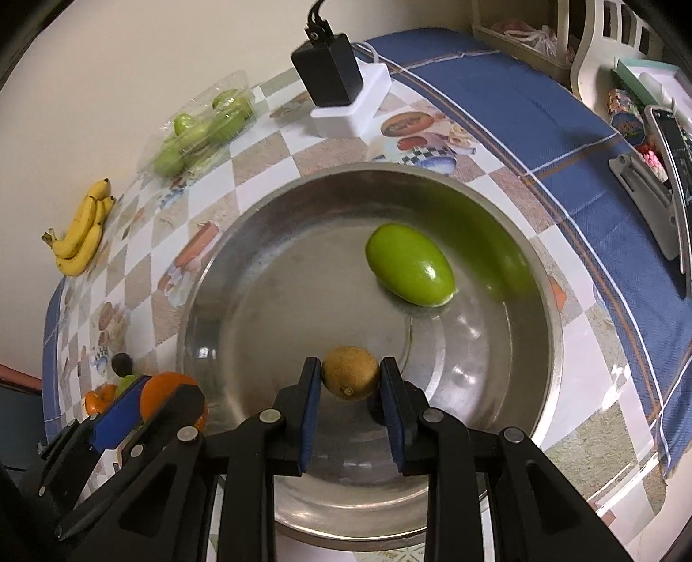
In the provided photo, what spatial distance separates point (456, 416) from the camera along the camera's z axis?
0.416 ft

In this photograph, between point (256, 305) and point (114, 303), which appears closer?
point (256, 305)

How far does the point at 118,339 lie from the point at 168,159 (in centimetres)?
23.5

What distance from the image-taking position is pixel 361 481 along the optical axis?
0.416 feet

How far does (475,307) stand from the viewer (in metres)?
0.144

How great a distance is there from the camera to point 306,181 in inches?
6.98

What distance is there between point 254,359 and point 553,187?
259 mm

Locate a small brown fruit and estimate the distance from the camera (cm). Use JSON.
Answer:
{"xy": [349, 377], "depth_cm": 10.7}

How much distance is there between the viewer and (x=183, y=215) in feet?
0.861

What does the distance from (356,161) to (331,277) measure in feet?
0.355

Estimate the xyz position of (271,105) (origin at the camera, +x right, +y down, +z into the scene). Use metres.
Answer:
(-0.100, -0.239, 0.301)

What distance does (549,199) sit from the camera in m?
0.154

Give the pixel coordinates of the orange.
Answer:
(165, 392)

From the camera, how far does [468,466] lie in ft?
0.167

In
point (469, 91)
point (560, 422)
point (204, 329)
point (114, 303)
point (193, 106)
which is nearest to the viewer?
point (560, 422)

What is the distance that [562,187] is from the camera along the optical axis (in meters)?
0.154

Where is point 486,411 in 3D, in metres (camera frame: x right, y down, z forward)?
(0.077, 0.070, 0.121)

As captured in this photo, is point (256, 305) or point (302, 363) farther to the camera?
point (256, 305)

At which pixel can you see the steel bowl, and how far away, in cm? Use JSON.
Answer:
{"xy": [516, 381], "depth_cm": 11.5}

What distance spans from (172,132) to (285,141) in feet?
0.780
